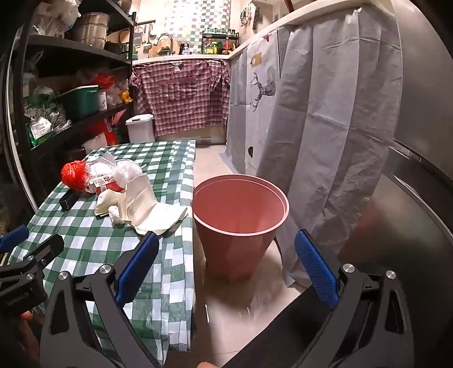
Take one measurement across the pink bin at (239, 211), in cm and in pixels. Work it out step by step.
True span ≈ 29.4 cm
Edge pixels: (233, 174), (254, 270)
Span in the image = sqrt((254 - 233)^2 + (270 - 174)^2) = 98 px
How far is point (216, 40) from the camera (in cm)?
139.1
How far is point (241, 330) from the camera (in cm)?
36.7
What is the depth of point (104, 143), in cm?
84.0
